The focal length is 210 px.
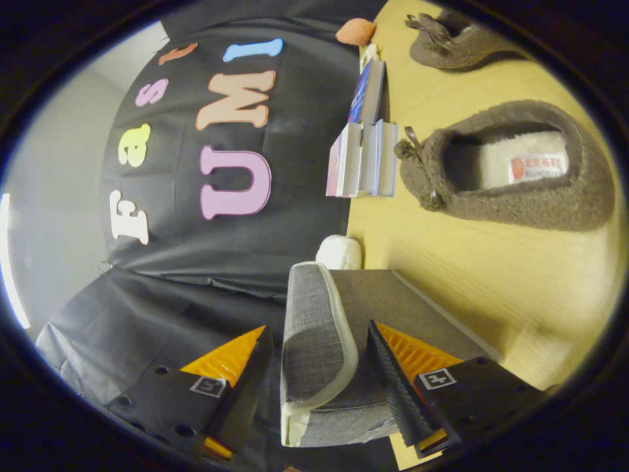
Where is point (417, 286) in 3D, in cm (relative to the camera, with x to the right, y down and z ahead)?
(14.8, 8.2, 27.5)

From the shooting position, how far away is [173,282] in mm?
855

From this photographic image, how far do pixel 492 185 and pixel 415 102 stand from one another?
238mm

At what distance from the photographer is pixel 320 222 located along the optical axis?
2.826 feet

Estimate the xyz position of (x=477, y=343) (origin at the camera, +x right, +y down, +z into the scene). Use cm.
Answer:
(15.2, 11.3, 13.2)

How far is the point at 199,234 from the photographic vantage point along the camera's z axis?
0.854 meters

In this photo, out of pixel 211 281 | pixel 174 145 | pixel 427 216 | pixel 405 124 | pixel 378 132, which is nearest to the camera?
pixel 427 216

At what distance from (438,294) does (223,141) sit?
2.903 feet

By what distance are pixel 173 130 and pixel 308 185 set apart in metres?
0.686

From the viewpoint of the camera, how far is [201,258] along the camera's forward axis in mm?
891

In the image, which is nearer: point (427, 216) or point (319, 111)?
point (427, 216)

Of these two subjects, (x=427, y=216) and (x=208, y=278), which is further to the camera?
(x=208, y=278)

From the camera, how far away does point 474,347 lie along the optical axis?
4.91 inches

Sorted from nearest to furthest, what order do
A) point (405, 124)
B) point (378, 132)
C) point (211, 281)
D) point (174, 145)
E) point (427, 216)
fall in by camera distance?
1. point (427, 216)
2. point (405, 124)
3. point (378, 132)
4. point (174, 145)
5. point (211, 281)

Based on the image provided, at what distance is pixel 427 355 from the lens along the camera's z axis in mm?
85

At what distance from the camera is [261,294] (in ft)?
2.905

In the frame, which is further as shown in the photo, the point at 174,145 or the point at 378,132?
the point at 174,145

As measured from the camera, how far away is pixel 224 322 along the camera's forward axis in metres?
0.703

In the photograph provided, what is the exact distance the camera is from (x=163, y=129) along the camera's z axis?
66.5 cm

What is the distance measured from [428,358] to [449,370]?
0.026 meters

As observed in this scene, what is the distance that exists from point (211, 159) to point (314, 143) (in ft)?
1.356

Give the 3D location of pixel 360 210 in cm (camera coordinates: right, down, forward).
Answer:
(13.2, -8.4, 60.4)

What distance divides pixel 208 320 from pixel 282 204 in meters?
0.595
